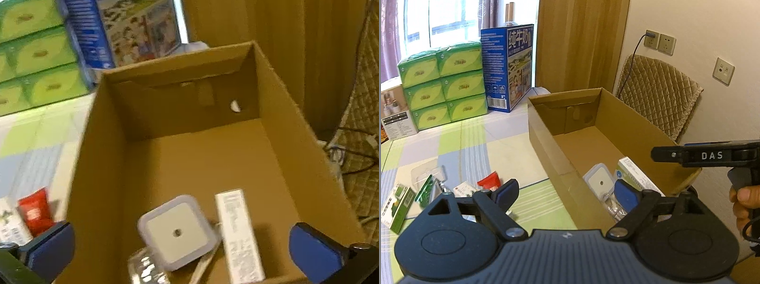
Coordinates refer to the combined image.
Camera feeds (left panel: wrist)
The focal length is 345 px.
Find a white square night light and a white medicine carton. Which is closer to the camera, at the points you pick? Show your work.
White square night light: at (177, 232), depth ~ 33.8 cm
White medicine carton: at (241, 236), depth ~ 28.4 cm
Comparison: 28.4 < 33.8
Answer: white medicine carton
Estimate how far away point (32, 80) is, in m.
0.637
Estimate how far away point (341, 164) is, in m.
0.812
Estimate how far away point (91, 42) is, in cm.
60.8
